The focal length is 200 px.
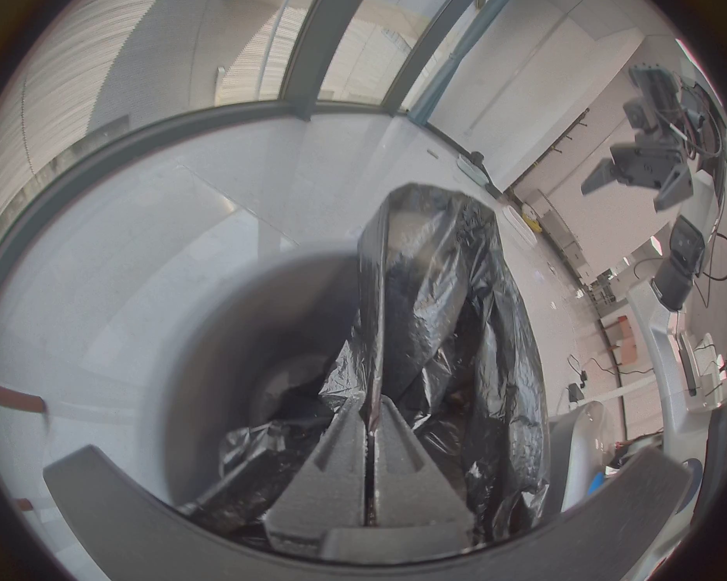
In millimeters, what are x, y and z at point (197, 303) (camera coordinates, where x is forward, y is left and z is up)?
(280, 276, -21)

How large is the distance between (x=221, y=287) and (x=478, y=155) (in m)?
2.69

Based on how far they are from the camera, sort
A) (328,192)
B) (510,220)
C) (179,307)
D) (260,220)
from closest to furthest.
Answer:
(179,307) < (260,220) < (328,192) < (510,220)

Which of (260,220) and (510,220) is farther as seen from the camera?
(510,220)

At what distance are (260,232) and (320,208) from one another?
190mm

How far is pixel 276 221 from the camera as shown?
0.44m

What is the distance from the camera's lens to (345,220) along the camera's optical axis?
1.788ft

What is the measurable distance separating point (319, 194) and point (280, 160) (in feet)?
0.71

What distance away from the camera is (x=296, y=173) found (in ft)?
1.91

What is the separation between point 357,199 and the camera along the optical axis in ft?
2.06

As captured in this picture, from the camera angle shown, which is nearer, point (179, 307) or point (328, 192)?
point (179, 307)

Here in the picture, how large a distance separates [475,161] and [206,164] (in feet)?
8.16

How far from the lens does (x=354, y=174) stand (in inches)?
28.34

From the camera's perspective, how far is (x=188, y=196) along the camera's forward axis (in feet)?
1.23

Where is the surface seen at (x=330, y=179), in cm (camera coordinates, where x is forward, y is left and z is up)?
(63.5, 11.2, 37.9)

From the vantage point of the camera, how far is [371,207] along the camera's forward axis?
2.079 feet

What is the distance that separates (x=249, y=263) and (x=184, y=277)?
12.5 cm

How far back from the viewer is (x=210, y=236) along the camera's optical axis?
0.35 m

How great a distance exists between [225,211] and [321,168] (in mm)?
405

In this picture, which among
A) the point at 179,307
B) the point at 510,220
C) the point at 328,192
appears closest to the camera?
the point at 179,307

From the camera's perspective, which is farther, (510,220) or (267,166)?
(510,220)

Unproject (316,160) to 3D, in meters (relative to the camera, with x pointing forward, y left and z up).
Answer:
(0.674, 0.176, 0.488)

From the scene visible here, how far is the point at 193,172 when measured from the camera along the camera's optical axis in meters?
0.42
